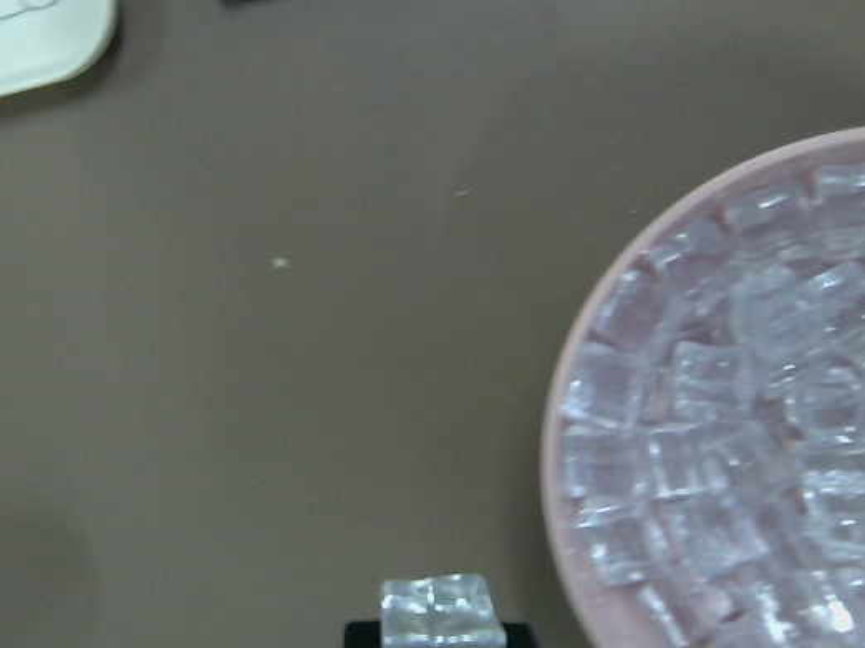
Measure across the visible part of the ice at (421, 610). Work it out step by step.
True size ≈ 2.0 cm
Opposite edges: (381, 610), (492, 610)
Size in pixels = 492 − 381 = 111 px
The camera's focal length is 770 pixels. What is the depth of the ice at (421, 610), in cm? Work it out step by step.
Depth = focal length × true size / size in pixels = 770 × 2.0 / 111 = 13.9 cm
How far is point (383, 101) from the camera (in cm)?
32.3
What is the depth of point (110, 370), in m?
0.35
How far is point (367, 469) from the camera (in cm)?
33.2
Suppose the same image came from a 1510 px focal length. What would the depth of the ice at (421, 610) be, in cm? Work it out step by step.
Depth = focal length × true size / size in pixels = 1510 × 2.0 / 111 = 27.2 cm
